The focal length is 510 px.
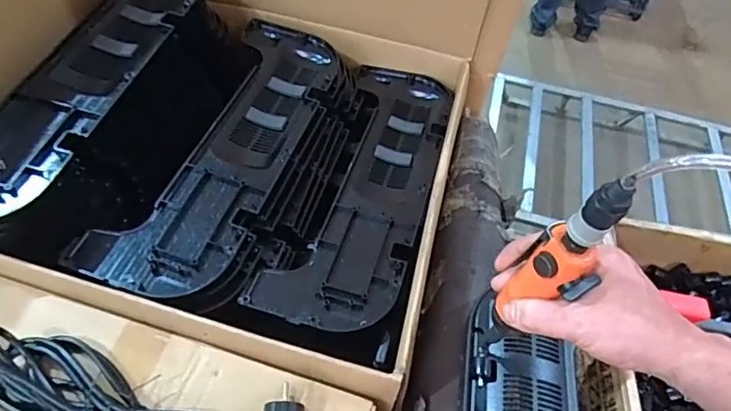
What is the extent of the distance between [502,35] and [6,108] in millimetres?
672

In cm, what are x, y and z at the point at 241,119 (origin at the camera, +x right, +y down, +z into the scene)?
(-17.3, -11.9, 71.6)

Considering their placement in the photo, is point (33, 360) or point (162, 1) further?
point (162, 1)

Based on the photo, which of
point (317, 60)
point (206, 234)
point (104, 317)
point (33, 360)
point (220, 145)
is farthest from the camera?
point (317, 60)

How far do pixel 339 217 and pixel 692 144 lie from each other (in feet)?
6.831

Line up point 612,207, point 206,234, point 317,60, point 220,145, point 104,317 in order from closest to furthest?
point 612,207
point 104,317
point 206,234
point 220,145
point 317,60

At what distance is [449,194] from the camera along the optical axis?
761mm

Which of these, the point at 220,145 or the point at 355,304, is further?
the point at 220,145

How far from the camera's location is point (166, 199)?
2.008 ft

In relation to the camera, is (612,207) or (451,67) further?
(451,67)

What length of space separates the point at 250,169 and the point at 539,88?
5.959ft

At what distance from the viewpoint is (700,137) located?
215.5 centimetres

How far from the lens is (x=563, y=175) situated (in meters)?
2.061

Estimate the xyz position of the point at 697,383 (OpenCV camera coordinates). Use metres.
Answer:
(0.226, 0.121, 0.350)

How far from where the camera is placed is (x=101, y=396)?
468 millimetres

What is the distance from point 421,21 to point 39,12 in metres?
0.529

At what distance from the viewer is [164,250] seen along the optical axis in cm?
57.7

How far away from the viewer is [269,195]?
0.637 meters

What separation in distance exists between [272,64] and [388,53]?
0.199 meters

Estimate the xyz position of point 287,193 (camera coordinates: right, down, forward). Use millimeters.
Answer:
(-101, -15, 662)

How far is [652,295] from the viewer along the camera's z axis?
375mm

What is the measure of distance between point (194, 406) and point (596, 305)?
367mm

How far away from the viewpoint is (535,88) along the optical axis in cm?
218.1
